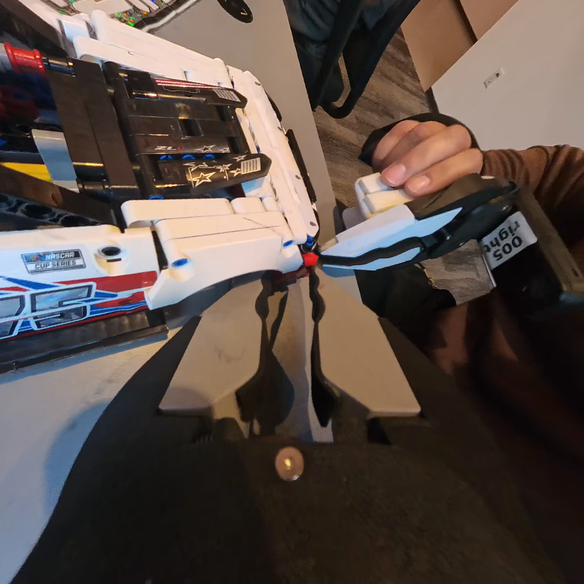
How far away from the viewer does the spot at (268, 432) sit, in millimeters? 133 mm.
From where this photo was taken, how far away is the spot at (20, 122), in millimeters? 80 mm.
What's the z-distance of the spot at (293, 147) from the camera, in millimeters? 141 mm.
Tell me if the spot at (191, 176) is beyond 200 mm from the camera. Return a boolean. False
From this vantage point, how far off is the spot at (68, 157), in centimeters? 7.8 cm.
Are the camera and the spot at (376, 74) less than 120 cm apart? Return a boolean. False
